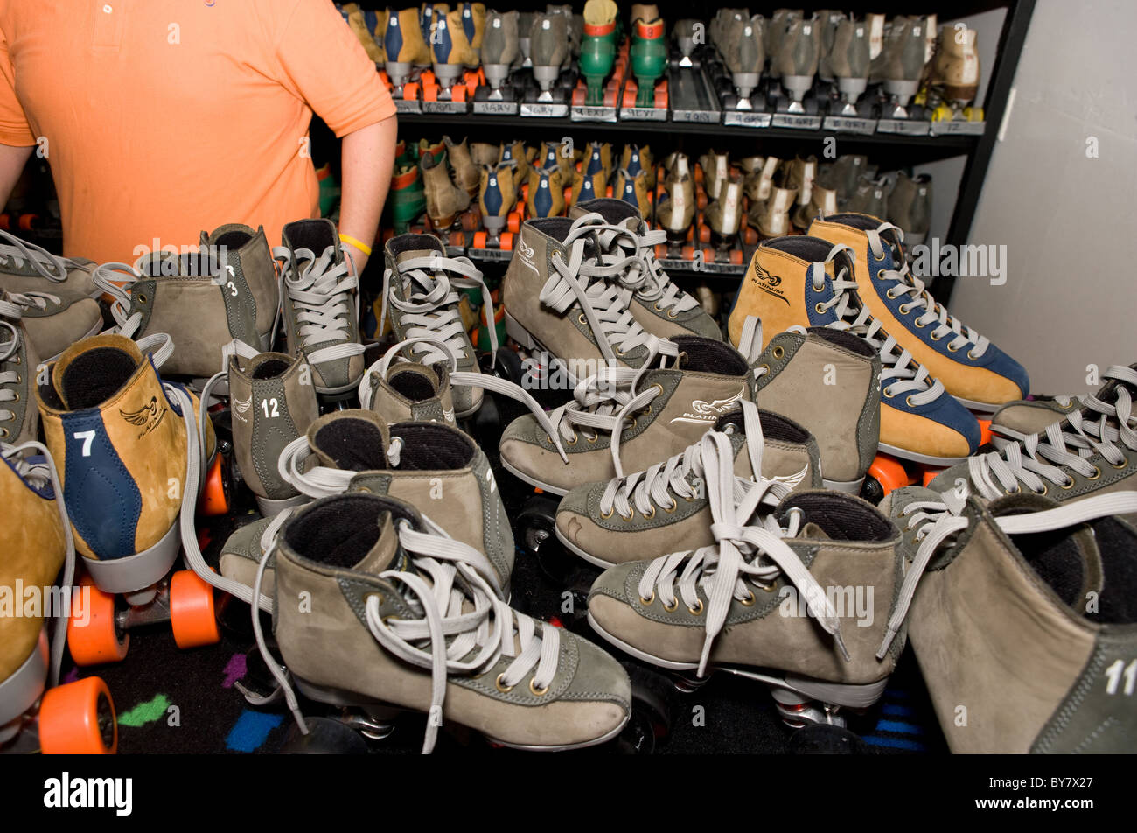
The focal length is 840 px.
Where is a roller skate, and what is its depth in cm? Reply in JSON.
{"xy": [448, 620], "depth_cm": 54.8}
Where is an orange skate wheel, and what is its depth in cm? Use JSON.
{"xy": [94, 627], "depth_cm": 63.1}
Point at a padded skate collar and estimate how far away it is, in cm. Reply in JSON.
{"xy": [345, 528], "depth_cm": 56.6}
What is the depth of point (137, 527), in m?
0.630
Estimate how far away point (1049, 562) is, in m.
0.575
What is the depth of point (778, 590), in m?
0.592
